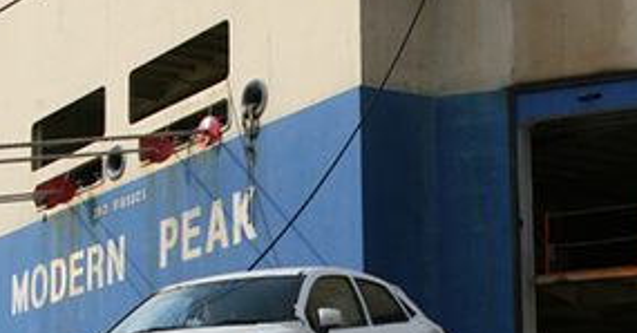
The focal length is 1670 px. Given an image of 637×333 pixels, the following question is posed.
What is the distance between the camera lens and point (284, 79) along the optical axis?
26343 mm

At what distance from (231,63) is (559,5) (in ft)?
18.9

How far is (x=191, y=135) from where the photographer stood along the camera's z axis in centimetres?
2800

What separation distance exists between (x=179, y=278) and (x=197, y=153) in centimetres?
215

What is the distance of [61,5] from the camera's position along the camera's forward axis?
33482 mm

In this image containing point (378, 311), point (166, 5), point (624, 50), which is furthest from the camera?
point (166, 5)

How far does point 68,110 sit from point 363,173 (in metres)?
10.8

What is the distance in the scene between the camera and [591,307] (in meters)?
27.6

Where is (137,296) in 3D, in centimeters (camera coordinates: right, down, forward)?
(-317, 227, 2919)

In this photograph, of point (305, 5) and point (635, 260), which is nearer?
point (305, 5)

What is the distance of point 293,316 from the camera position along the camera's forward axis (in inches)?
460

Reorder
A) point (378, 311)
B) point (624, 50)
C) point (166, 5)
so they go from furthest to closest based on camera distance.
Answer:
point (166, 5) > point (624, 50) > point (378, 311)

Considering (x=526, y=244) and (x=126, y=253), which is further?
(x=126, y=253)

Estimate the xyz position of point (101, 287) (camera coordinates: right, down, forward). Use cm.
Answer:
(-399, 222, 3064)

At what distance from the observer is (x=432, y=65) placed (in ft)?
84.7

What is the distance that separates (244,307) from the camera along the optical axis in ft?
39.1

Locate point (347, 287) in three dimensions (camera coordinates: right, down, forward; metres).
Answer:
(0.22, 0.91, 12.58)

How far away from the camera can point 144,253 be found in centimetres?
2944

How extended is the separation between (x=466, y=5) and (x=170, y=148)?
5984mm

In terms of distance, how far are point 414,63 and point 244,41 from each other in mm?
3191

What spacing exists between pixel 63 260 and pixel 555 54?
38.3ft

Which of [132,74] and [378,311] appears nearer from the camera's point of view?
[378,311]

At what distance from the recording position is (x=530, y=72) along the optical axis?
25082 millimetres
